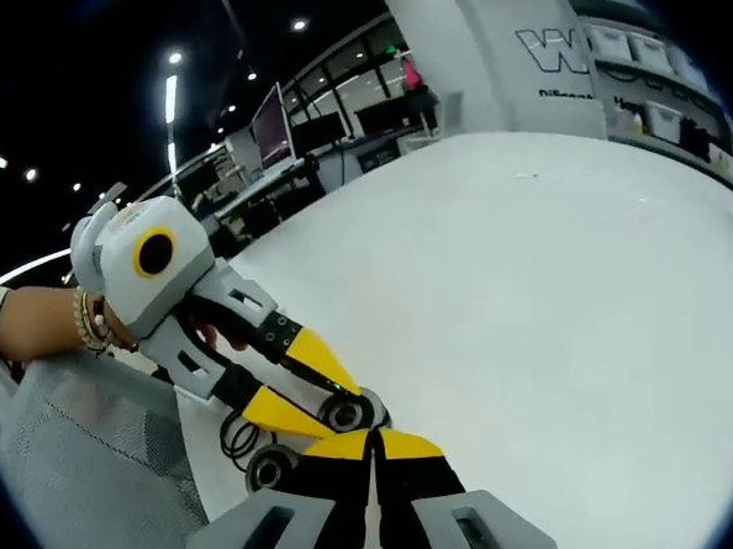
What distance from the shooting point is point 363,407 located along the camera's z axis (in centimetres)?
12.8

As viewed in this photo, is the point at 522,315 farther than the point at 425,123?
No

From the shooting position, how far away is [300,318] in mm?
251

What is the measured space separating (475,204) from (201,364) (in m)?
0.355

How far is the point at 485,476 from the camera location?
0.290 ft

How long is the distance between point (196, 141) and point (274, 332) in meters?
5.614

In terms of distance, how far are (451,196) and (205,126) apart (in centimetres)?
525.4

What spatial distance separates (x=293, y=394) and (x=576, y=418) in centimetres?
18.9

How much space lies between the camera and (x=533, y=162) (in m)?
0.430

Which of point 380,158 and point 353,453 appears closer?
point 353,453

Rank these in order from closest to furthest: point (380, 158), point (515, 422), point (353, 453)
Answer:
point (353, 453) < point (515, 422) < point (380, 158)

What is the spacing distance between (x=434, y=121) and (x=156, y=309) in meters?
2.579

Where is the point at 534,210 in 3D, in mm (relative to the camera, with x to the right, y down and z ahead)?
(208, -85, 271)

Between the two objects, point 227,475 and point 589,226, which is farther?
point 589,226

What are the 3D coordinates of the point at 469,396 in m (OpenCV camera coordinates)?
(0.059, 0.069, 0.130)

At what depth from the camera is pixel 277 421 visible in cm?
11.0

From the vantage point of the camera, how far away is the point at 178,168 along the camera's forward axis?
400.7 cm

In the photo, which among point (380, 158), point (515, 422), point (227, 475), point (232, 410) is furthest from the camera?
point (380, 158)

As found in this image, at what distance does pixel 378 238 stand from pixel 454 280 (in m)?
0.142

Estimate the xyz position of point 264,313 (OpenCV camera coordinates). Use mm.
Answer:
(-61, 23, 147)

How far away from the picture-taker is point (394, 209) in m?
0.410

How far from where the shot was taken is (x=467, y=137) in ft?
2.786

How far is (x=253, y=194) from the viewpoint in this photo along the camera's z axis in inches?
23.74
